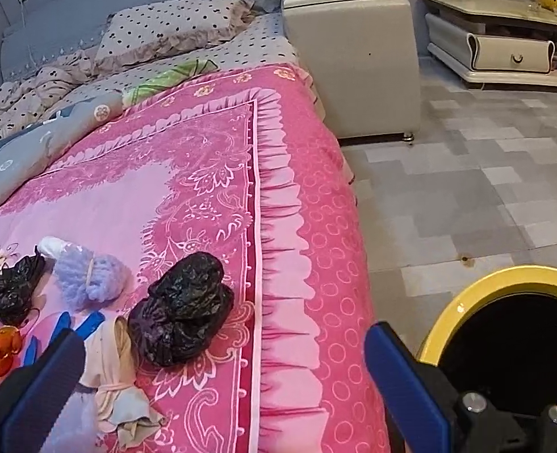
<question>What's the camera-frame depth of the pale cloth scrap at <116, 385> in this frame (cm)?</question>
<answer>20.0</answer>
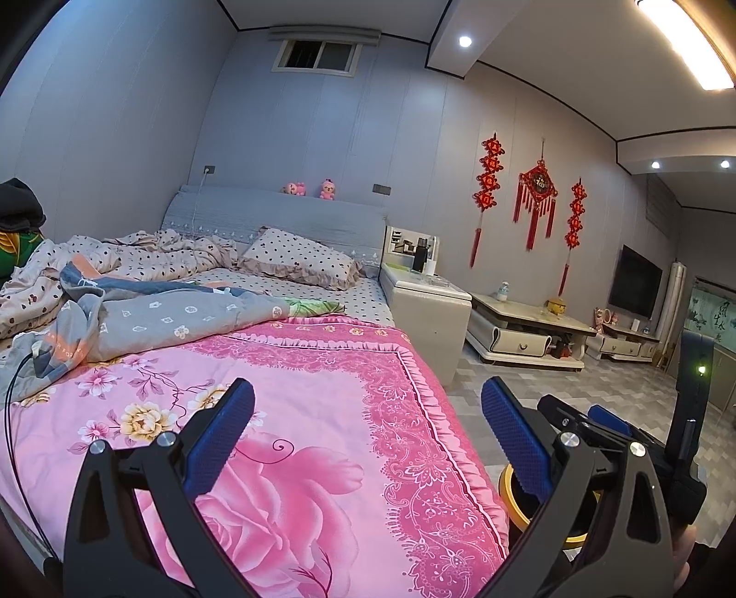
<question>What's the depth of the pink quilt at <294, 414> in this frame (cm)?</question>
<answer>48.0</answer>
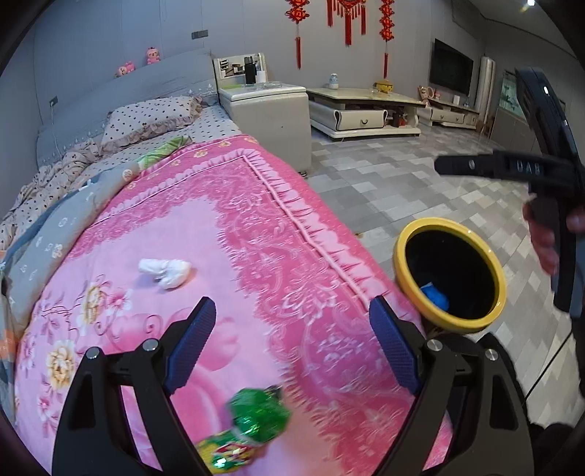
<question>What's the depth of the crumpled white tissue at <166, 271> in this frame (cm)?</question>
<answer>29.7</answer>
